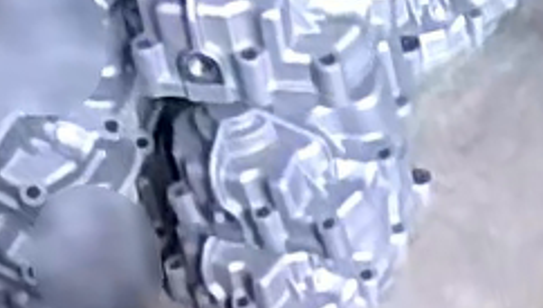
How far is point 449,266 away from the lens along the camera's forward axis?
3.702ft

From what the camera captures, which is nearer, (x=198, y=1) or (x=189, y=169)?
(x=198, y=1)

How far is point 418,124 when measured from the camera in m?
1.222

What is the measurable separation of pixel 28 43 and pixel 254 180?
19.9 cm

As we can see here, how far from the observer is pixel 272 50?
2.829 ft

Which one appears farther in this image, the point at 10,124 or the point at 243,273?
the point at 243,273

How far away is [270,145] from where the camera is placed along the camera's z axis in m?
0.989

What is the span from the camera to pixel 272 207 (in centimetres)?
100.2

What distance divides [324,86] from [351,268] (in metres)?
0.271

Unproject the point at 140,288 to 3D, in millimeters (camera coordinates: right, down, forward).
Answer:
(-113, 116, 1124)

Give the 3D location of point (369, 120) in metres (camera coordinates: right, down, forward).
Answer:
(0.078, -0.027, 1.024)

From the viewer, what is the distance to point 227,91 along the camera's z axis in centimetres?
89.6

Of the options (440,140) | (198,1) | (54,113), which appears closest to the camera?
(198,1)

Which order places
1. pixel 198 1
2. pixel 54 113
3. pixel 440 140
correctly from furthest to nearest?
pixel 440 140 > pixel 54 113 > pixel 198 1

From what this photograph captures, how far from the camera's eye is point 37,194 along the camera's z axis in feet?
3.107

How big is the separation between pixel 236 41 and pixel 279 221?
0.198 m

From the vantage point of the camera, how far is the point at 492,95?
4.063 feet

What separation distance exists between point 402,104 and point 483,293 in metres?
0.185

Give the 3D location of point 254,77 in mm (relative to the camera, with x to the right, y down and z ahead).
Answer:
(-11, -52, 874)

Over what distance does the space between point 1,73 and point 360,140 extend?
0.928ft

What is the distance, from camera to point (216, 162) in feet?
3.267

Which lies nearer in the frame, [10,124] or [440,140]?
[10,124]

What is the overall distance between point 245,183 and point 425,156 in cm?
26.9
